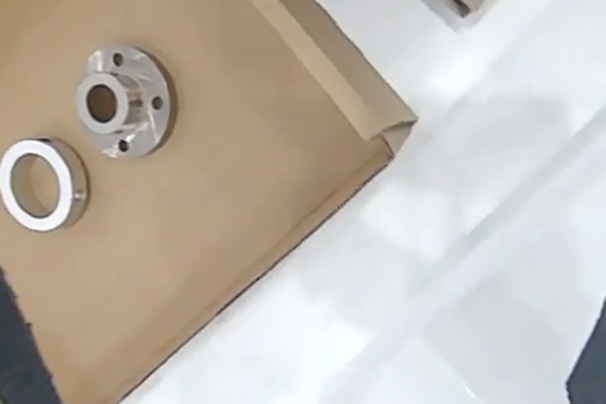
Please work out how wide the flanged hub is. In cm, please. Just about 4.8 centimeters.
